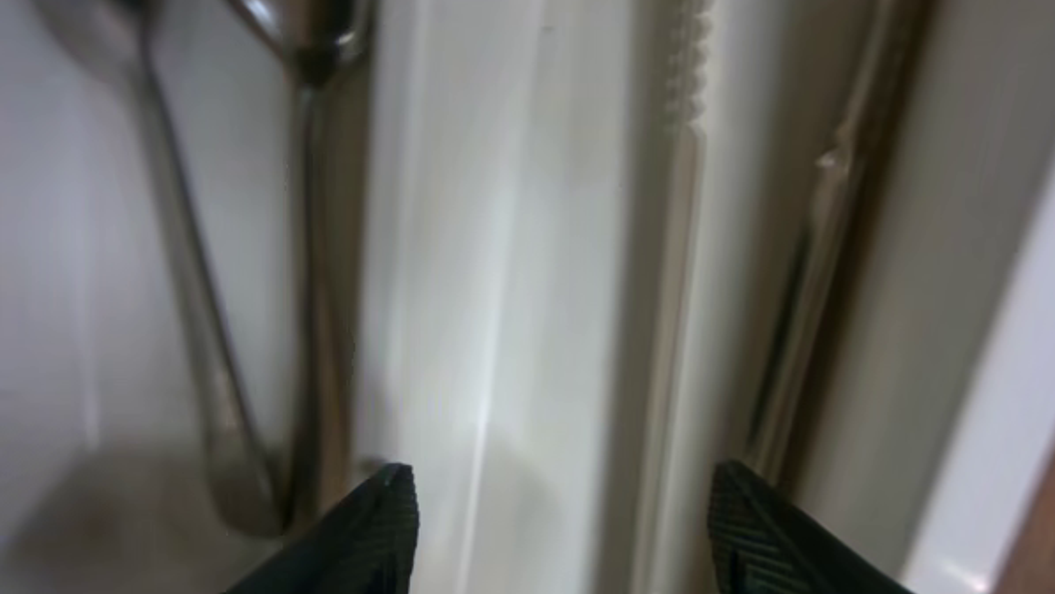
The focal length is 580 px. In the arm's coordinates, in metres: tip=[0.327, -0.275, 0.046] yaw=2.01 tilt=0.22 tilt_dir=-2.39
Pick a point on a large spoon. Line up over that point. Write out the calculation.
Large spoon: pixel (304, 7)
Going straight down, the gripper lands at: (578, 373)
Error right in the image: about -0.060 m
Error up in the image: about 0.084 m
Image right, in the arm's axes = (cos(yaw), sin(yaw)) = (cos(2.01), sin(2.01)) = (-0.425, 0.905)
Image up, in the arm's axes = (-sin(yaw), cos(yaw)) = (-0.905, -0.425)
Move = error right * image right + error up * image up = -0.060 * (-0.425, 0.905) + 0.084 * (-0.905, -0.425) = (-0.051, -0.090) m
Target = tip + move = (0.327, -0.275) + (-0.051, -0.090) = (0.276, -0.365) m
Length of the move = sqrt((-0.051)^2 + (-0.090)^2) = 0.103 m
Lined up before moving (within 0.02 m)? 0.103 >= 0.02, so no
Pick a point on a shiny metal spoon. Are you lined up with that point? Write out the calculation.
Shiny metal spoon: pixel (99, 4)
Going straight down, the gripper lands at: (578, 373)
Error right in the image: about -0.105 m
Error up in the image: about 0.086 m
Image right, in the arm's axes = (cos(yaw), sin(yaw)) = (cos(2.01), sin(2.01)) = (-0.425, 0.905)
Image up, in the arm's axes = (-sin(yaw), cos(yaw)) = (-0.905, -0.425)
Move = error right * image right + error up * image up = -0.105 * (-0.425, 0.905) + 0.086 * (-0.905, -0.425) = (-0.033, -0.132) m
Target = tip + move = (0.327, -0.275) + (-0.033, -0.132) = (0.294, -0.407) m
Length of the move = sqrt((-0.033)^2 + (-0.132)^2) = 0.136 m
Lined up (within 0.02 m)? 0.136 >= 0.02, so no
